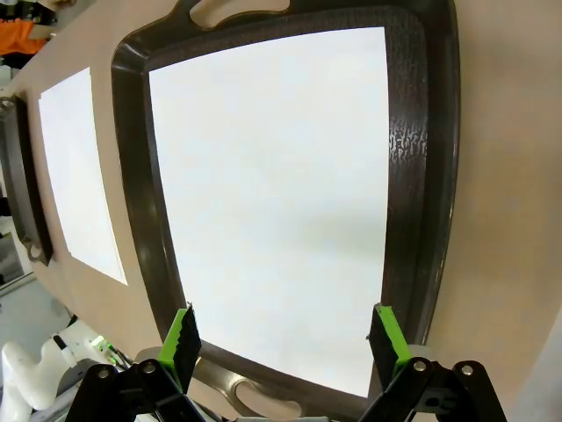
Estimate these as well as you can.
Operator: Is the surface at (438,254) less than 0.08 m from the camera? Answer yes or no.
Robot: No.
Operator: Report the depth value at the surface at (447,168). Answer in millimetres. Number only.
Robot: 154
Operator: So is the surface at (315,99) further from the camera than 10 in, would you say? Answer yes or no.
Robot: No.
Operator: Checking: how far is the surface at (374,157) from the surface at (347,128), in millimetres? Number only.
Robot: 25
